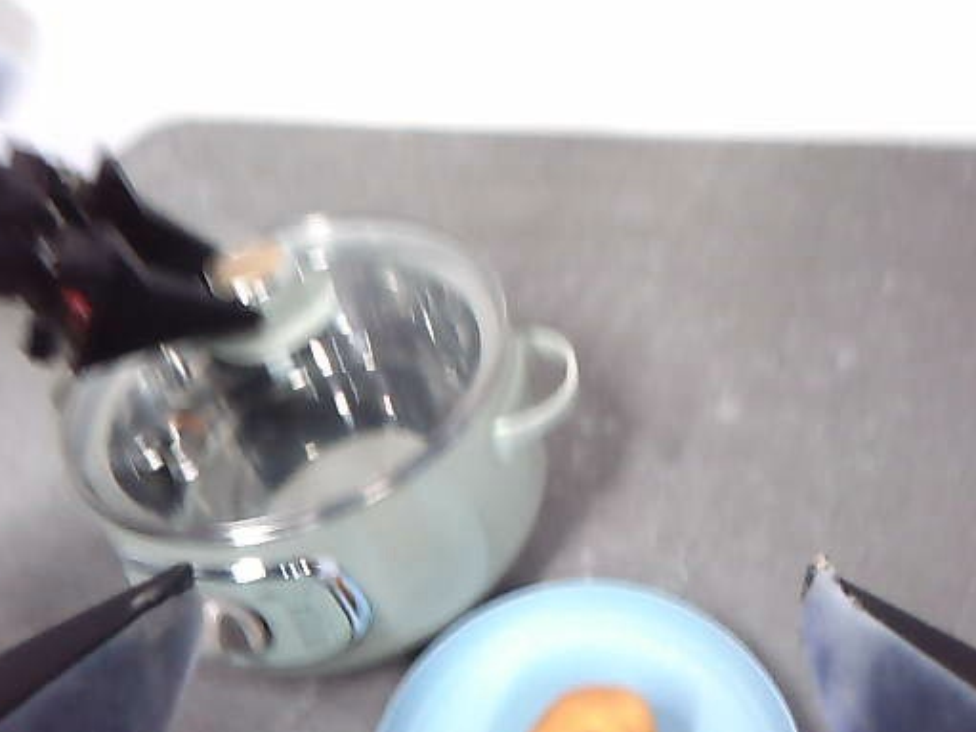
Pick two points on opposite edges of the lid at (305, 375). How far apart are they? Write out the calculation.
Real size ≈ 22.2 cm
Endpoints: (123, 526), (458, 251)
Apparent size = sqrt((458 - 123)^2 + (526 - 251)^2) = 433 px
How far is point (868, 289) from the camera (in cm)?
60.9
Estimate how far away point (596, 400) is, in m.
0.585
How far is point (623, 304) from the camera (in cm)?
64.8
